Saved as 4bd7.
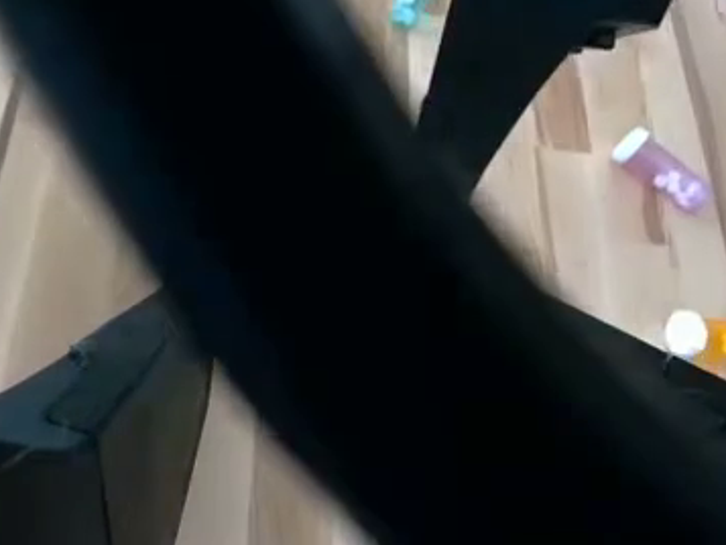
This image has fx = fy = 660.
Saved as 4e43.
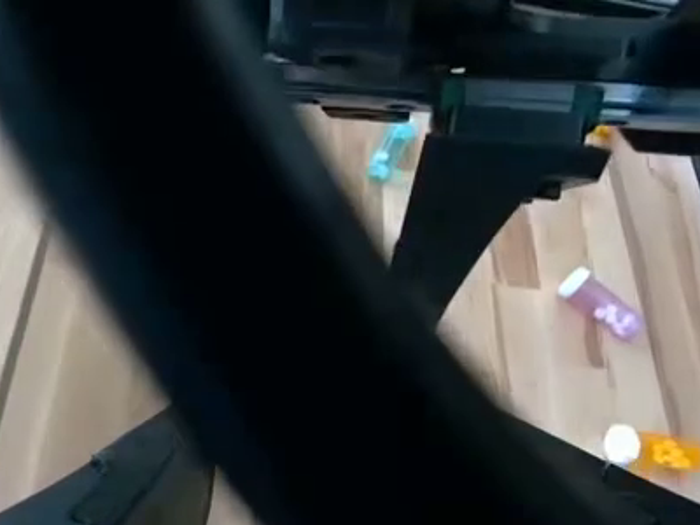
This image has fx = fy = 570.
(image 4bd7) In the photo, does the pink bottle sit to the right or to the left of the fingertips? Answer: Right.
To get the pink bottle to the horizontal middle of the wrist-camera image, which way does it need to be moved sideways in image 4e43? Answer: Left.
